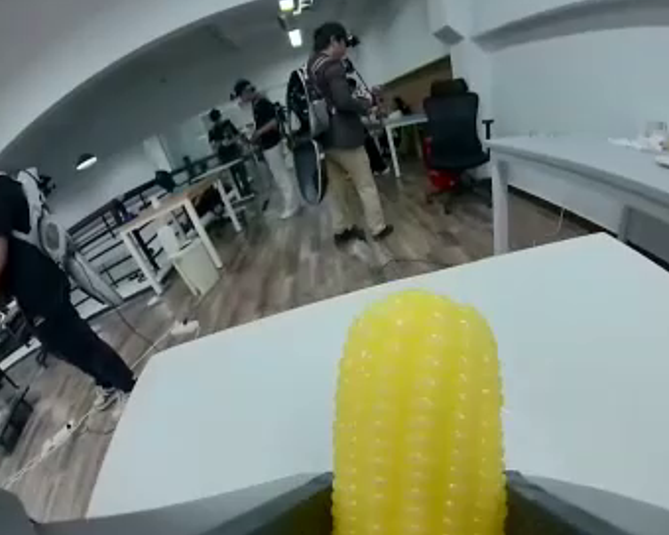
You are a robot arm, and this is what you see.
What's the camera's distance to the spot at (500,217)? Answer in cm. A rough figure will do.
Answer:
Looks like 122 cm.
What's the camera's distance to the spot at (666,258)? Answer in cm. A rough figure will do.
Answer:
Looks like 100 cm.
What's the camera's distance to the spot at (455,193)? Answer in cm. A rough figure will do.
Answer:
Looks like 285 cm.
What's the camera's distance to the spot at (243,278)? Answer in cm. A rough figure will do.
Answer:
Looks like 255 cm.
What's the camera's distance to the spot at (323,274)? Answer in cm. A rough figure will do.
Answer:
Looks like 214 cm.
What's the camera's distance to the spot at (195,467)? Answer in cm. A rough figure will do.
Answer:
Looks like 22 cm.
